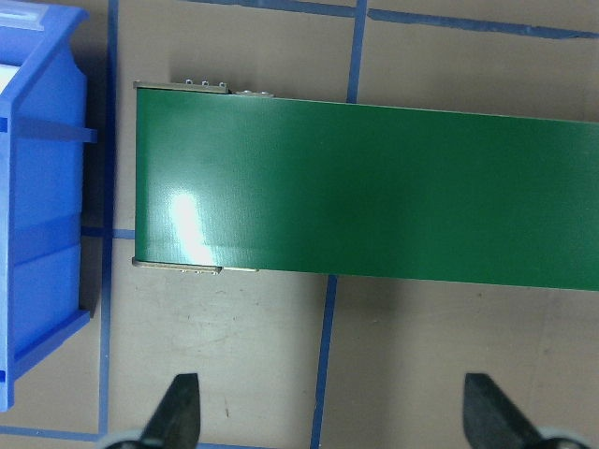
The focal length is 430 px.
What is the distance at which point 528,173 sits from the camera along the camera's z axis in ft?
1.24

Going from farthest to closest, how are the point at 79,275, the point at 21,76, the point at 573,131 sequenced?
the point at 79,275, the point at 573,131, the point at 21,76

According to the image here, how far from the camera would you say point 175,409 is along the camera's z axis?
0.393 ft

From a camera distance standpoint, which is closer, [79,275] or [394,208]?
[394,208]

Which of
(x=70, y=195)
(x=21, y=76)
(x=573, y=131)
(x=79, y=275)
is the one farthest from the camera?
(x=79, y=275)

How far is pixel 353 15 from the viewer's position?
42.0 centimetres

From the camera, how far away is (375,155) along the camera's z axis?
1.221 ft

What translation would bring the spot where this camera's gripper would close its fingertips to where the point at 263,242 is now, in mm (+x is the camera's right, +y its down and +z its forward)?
(-46, -43, 222)

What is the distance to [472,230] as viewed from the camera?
38.3 centimetres

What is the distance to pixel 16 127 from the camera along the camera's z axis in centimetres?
30.5

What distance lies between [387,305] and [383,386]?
0.310 feet

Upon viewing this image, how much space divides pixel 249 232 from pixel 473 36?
29.1 cm

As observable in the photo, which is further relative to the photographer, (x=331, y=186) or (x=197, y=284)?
(x=197, y=284)

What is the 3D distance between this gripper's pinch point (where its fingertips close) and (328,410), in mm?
359

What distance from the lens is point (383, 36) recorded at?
1.390 feet

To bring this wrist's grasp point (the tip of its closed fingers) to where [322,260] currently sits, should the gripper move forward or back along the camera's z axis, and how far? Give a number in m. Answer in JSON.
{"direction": "forward", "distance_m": 0.225}

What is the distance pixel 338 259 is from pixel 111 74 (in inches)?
11.23

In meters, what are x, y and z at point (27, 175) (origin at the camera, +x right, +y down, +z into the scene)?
(-0.213, -0.040, 0.336)

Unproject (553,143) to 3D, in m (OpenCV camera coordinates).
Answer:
(0.216, -0.071, 0.373)

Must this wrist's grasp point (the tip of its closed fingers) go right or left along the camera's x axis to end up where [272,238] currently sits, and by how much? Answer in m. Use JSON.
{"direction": "left", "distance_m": 0.038}

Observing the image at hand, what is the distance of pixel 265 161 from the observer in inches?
14.64

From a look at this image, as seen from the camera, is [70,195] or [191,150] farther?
[70,195]

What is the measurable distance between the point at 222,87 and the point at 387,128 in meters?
0.14

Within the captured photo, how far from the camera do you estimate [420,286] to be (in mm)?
465

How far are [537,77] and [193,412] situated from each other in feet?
1.48

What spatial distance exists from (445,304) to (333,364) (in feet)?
0.45

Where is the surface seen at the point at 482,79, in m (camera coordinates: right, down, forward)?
(0.180, -0.147, 0.432)
